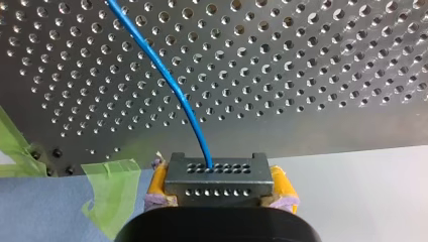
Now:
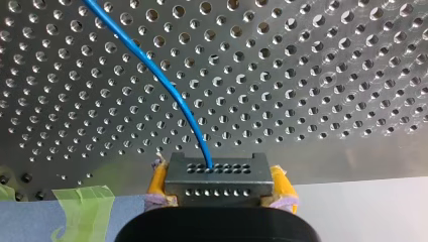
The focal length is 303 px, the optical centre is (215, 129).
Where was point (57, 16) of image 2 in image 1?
out of view
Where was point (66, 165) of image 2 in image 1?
[95, 140]
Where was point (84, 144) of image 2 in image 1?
[113, 118]
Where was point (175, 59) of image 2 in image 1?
[202, 31]
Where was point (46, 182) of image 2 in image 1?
[76, 156]
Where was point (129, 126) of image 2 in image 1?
[156, 99]
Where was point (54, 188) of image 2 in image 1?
[83, 162]
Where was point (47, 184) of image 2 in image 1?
[77, 158]
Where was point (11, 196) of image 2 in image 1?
[43, 171]
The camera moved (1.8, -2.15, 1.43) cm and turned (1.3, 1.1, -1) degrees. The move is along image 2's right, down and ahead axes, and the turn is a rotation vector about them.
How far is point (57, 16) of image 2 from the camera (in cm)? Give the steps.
Match in image 1: out of view, so can't triangulate
Depth ≈ 22.9 cm
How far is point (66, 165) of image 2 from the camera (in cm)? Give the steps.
Match in image 1: (95, 140)
Lens distortion: small
Corrected for the turn = (95, 140) rotated by (-1.3, -1.1, 1) degrees = (88, 145)
Disparity in x = 88 − 66 = 22 px
Pixels from centre = 88 − 215 = -127 px
Depth = (focal length × move right − pixels from centre × move ahead) / disparity = (303 × 1.8 − (-127) × 1.43) / 22 = (545.4 − (-181.61)) / 22 = 727.01 / 22 = 33.0 cm
